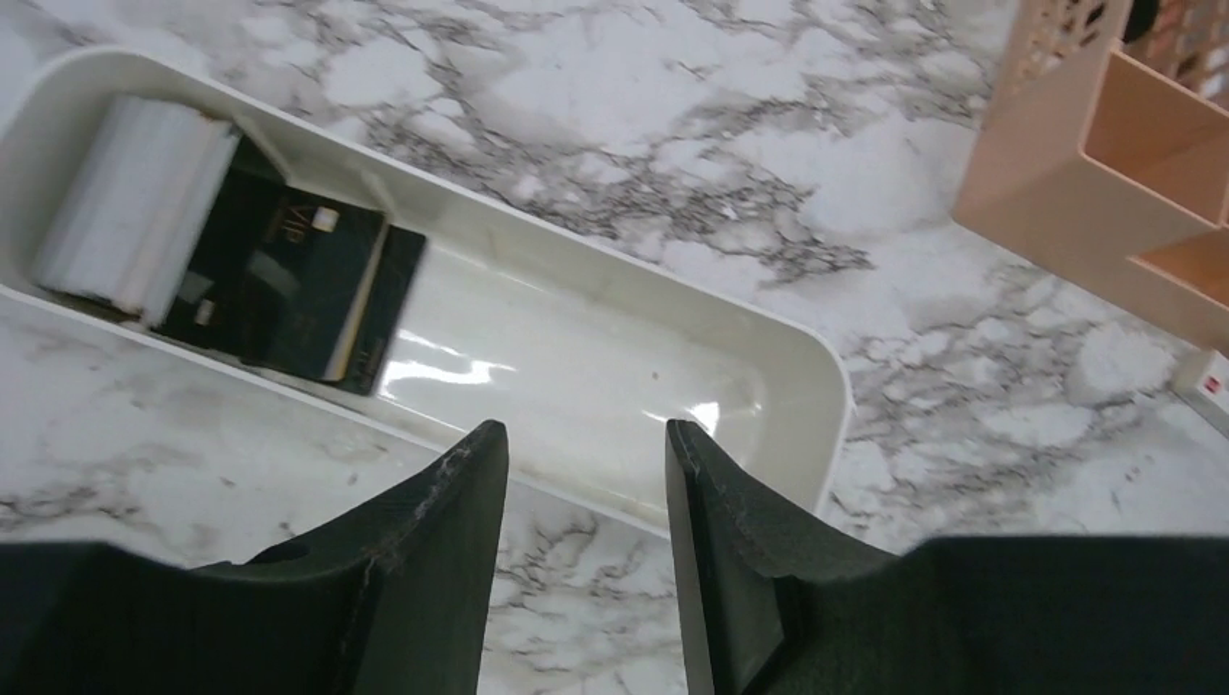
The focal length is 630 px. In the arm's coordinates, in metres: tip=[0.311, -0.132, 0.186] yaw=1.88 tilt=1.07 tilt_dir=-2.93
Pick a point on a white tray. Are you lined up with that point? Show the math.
White tray: pixel (557, 340)
Where the gripper would land if lowered straight down: (543, 455)
Error right in the image: about 0.006 m
Error up in the image: about 0.058 m
Image right, in the arm's axes = (cos(yaw), sin(yaw)) = (cos(1.88), sin(1.88)) = (-0.304, 0.953)
Image up, in the arm's axes = (-sin(yaw), cos(yaw)) = (-0.953, -0.304)
Move = error right * image right + error up * image up = 0.006 * (-0.304, 0.953) + 0.058 * (-0.953, -0.304) = (-0.057, -0.012) m
Goal = tip + move = (0.311, -0.132) + (-0.057, -0.012) = (0.254, -0.144) m
Length of the move = sqrt((-0.057)^2 + (-0.012)^2) = 0.058 m
Lined up (within 0.02 m)? 0.058 >= 0.02, so no
